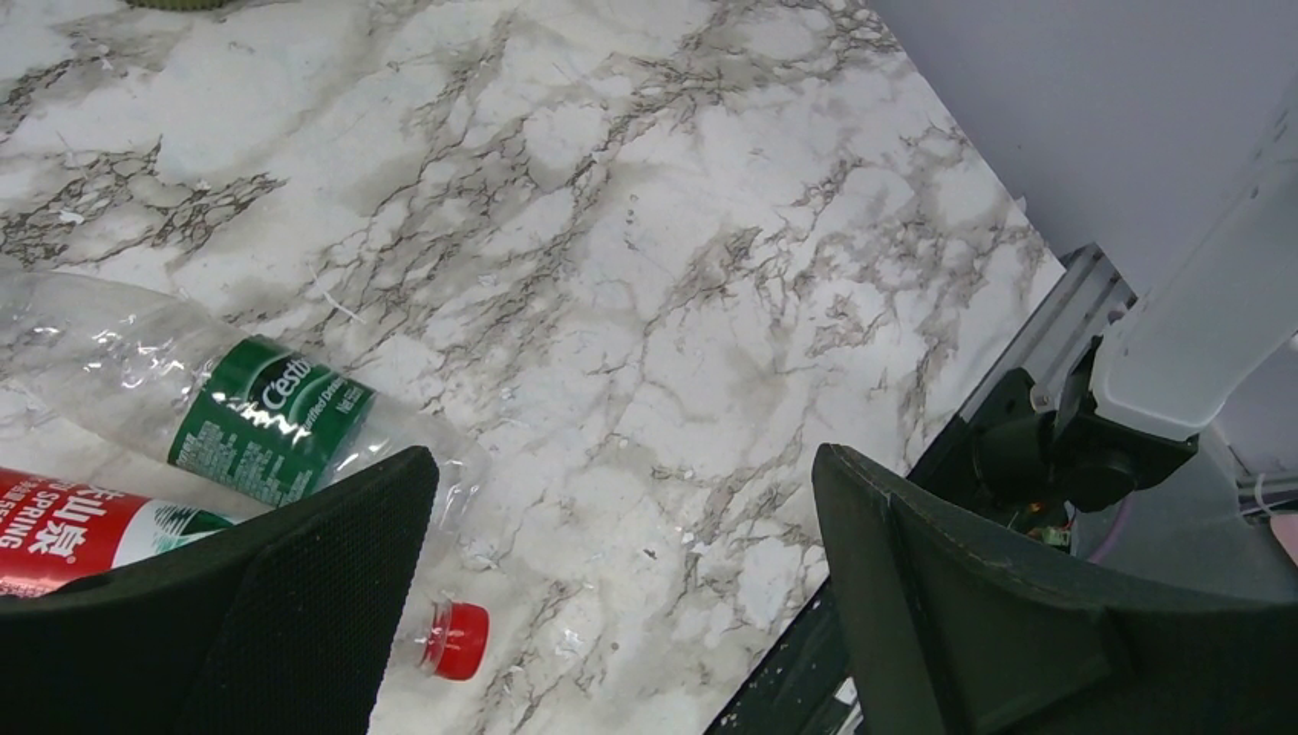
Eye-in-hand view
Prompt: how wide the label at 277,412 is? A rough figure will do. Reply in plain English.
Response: The physical width of the label at 277,412 comes out to 0.06 m.

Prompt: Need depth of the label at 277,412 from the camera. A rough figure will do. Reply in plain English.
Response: Seen from the camera, the label at 277,412 lies at a depth of 0.26 m.

